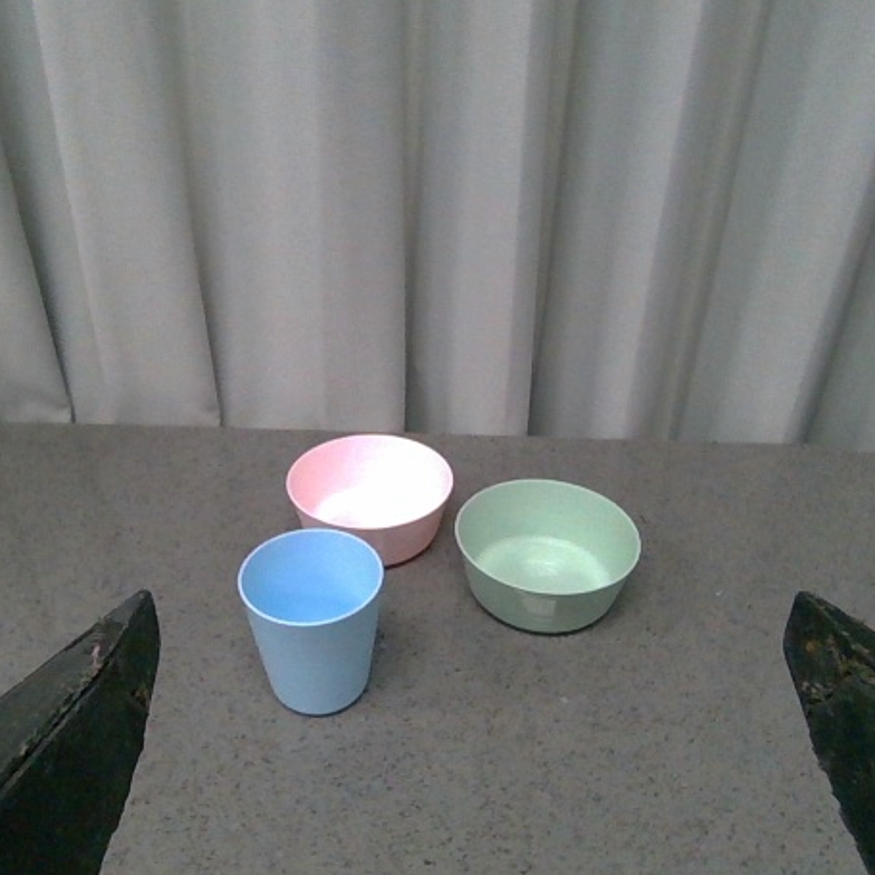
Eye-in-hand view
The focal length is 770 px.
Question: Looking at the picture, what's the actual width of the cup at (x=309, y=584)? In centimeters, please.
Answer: 6.6

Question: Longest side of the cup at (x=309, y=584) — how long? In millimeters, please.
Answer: 102

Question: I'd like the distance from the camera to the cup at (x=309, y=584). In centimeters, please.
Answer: 45.2

